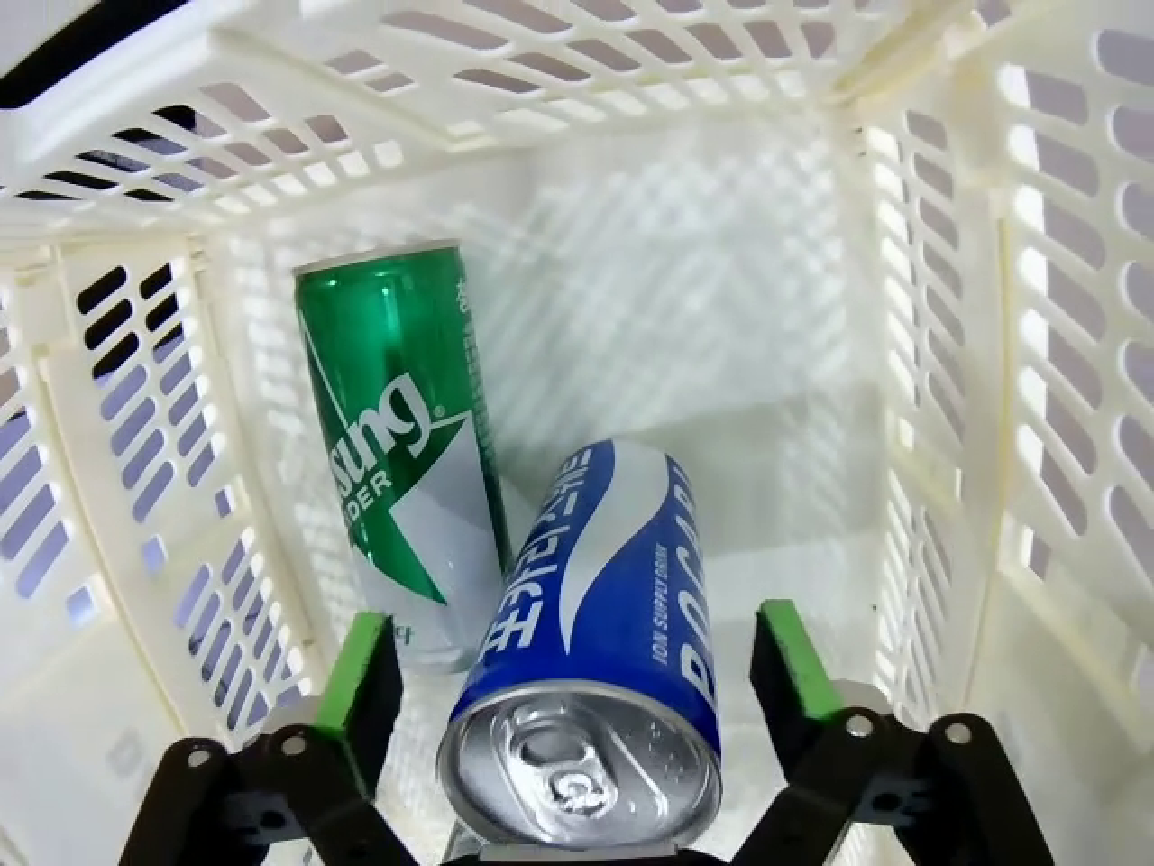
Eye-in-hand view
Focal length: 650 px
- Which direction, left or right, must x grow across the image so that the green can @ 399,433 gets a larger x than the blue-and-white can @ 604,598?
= left
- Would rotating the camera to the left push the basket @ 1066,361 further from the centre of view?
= yes
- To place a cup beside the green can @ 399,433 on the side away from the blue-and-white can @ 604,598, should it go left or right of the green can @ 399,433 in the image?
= left
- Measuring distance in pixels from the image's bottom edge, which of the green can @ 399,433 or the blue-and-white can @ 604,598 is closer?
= the blue-and-white can
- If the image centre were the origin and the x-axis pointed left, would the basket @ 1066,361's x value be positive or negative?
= negative
